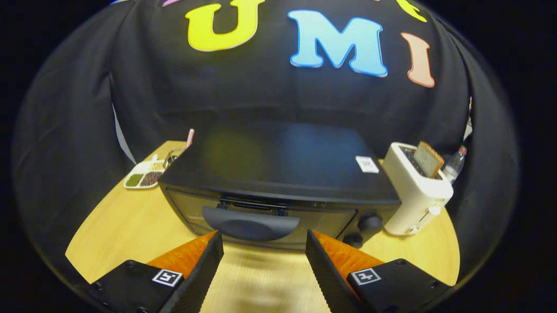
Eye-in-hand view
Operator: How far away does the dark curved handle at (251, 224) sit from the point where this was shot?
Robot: approx. 5.9 in
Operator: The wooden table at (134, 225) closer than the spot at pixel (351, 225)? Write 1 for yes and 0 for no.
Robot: 0
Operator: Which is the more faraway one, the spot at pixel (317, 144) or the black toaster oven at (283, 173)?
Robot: the spot at pixel (317, 144)
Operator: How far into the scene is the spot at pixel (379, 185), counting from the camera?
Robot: approx. 7.7 in
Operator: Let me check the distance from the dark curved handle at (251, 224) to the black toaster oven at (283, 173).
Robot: approx. 3.3 in
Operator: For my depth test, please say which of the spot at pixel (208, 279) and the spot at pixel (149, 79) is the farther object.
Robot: the spot at pixel (149, 79)
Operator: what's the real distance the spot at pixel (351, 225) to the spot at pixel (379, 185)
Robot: approx. 2.8 in
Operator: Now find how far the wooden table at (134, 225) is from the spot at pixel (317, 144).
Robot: approx. 18.2 in
